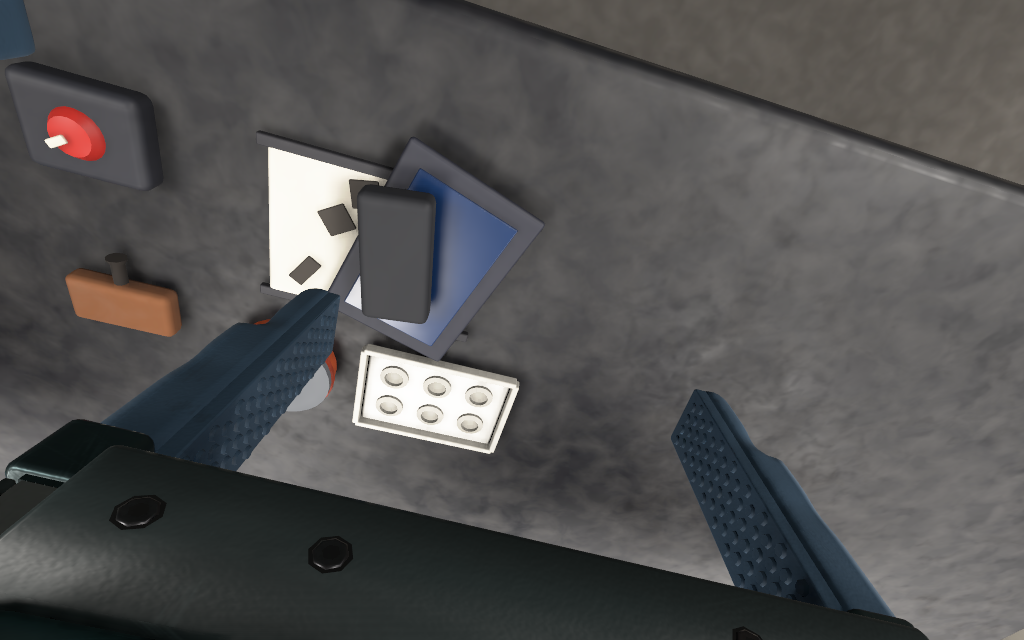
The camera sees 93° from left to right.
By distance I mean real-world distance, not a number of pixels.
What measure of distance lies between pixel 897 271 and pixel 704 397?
0.52m

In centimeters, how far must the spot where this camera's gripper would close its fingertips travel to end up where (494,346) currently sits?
44.7

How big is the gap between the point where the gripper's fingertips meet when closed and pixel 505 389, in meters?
0.48

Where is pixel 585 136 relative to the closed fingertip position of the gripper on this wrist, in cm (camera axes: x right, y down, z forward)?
(6.7, -18.4, 29.9)

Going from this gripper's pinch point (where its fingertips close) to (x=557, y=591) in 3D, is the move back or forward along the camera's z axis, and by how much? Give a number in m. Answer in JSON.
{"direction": "back", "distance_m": 0.094}

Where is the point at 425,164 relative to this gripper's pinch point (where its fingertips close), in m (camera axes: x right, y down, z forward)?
(-0.080, -0.159, 0.299)

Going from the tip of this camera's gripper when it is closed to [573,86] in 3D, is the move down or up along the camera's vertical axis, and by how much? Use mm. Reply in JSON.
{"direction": "up", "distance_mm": 219}

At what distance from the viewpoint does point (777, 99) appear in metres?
1.13

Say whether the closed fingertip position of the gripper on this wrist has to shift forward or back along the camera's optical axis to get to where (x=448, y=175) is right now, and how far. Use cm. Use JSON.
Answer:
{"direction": "forward", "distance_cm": 30.4}

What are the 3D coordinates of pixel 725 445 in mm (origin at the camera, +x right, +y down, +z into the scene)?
(56, 33, 128)

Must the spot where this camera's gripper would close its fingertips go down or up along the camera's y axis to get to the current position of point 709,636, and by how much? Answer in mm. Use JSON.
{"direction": "down", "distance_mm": 22}

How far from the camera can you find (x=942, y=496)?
2.397ft

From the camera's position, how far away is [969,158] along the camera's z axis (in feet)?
3.90

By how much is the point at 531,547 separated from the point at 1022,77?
5.324 feet

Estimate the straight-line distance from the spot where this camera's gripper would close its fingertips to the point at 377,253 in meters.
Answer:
0.35

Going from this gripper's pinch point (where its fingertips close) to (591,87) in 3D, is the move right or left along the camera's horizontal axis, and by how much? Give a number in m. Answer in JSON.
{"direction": "right", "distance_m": 0.069}

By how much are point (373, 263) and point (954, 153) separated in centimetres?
143.8

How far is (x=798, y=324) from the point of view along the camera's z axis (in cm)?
56.2

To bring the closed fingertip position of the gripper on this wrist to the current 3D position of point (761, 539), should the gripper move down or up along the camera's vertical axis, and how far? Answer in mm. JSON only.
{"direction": "down", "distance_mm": 31}

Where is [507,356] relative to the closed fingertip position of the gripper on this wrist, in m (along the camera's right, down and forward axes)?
(-0.006, 0.030, 0.455)
